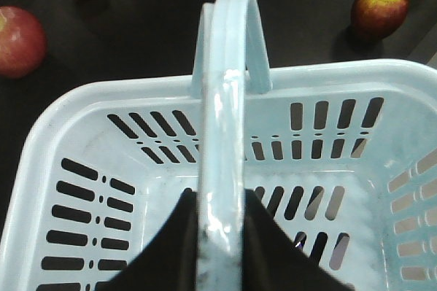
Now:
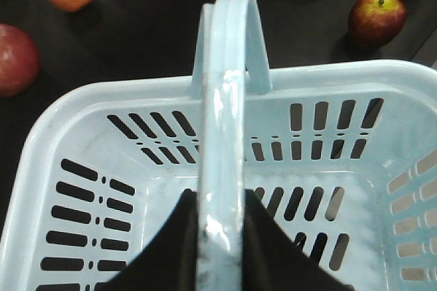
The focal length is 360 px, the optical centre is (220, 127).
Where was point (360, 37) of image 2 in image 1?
[362, 28]
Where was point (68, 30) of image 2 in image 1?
[75, 16]
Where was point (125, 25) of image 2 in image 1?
[131, 12]
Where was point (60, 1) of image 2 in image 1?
out of view
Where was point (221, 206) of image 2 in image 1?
moved
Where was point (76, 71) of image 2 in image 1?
[83, 55]
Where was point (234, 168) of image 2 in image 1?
moved
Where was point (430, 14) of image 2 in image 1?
[432, 8]
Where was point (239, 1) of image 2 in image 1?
moved
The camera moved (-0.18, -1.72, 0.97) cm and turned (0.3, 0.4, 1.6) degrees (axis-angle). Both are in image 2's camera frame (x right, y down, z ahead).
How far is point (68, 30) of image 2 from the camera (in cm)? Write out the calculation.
Same point in image 1: (75, 16)
Lens distortion: small
Without the rotation = (75, 16) rotated by (-0.3, -0.4, -1.6) degrees = (69, 22)
Parallax in y = 22 - 30 = -8 px, too small to triangulate
Depth ≈ 56.9 cm
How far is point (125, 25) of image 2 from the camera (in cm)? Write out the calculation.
Same point in image 1: (131, 12)
Lens distortion: small
Without the rotation = (131, 12) rotated by (-0.3, -0.4, -1.6) degrees = (125, 16)
Parallax in y = 16 - 25 = -9 px, too small to triangulate
Depth ≈ 57.1 cm
